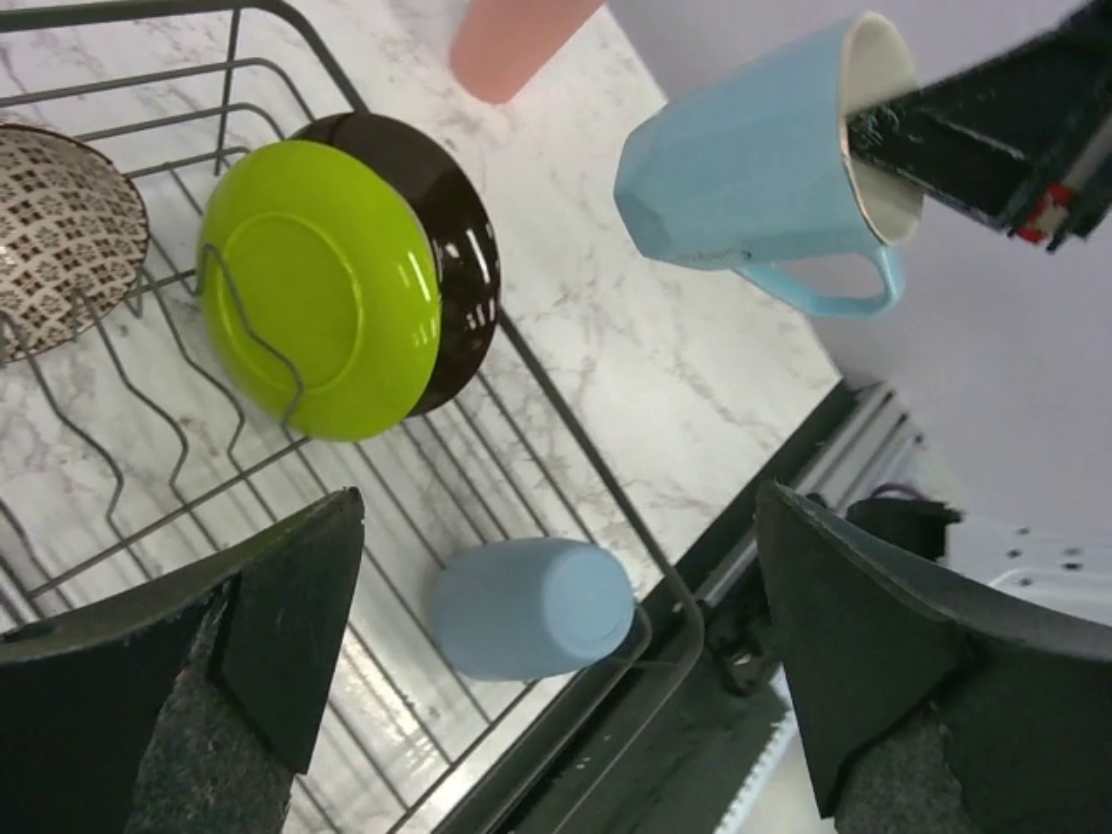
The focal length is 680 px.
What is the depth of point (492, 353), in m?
0.481
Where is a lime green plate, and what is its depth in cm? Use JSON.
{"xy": [315, 256], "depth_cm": 31.4}
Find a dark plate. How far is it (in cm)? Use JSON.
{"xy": [395, 148], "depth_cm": 32.1}
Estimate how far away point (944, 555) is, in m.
0.433
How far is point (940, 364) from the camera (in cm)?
70.2
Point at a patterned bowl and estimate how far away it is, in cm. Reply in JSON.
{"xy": [75, 233], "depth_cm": 31.6}
